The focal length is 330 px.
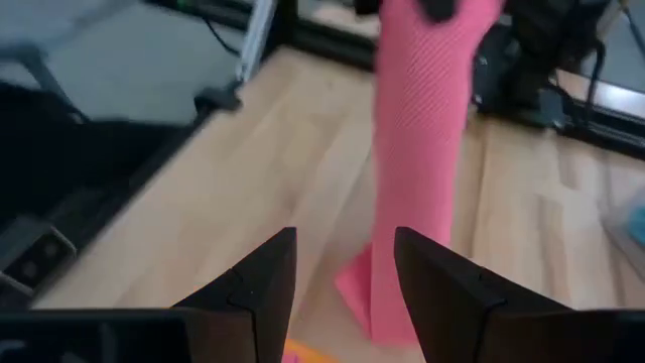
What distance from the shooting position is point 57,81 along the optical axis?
660mm

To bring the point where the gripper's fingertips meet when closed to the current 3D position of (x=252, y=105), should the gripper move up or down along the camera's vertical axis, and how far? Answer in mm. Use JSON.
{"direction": "up", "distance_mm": 120}

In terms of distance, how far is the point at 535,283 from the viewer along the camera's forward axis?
1.021 feet

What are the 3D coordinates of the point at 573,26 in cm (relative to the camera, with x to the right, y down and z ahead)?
(27.9, -17.2, 35.7)

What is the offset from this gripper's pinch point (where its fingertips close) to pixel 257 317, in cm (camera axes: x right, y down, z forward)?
(-2.2, 0.6, -5.0)

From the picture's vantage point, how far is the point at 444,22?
0.135m

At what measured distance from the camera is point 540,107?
444 mm

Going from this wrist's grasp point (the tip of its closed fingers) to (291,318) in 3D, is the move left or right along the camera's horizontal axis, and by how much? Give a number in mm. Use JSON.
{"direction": "left", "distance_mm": 35}

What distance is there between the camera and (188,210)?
0.325 metres

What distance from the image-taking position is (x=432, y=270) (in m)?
0.079

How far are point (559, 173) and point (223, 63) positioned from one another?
497mm

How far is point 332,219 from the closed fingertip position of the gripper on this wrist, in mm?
226

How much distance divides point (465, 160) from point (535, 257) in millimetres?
133

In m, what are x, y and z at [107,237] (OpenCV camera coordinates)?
(-0.197, 0.050, 0.299)

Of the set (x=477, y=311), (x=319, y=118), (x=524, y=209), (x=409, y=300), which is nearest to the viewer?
(x=477, y=311)

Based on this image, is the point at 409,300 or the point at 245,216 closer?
the point at 409,300

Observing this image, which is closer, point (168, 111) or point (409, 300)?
point (409, 300)

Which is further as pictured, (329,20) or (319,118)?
(329,20)

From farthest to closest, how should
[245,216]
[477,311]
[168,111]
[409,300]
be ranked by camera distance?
[168,111] > [245,216] > [409,300] > [477,311]

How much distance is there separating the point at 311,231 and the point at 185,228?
0.121 m

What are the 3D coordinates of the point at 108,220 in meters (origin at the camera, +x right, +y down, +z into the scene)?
(-0.202, 0.035, 0.309)

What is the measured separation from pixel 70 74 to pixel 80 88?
0.099 ft

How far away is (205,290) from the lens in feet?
0.210

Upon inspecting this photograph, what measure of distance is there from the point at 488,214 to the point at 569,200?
113mm

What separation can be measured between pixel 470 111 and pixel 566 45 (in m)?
0.126

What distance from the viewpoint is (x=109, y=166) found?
576 millimetres

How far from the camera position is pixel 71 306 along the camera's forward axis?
261mm
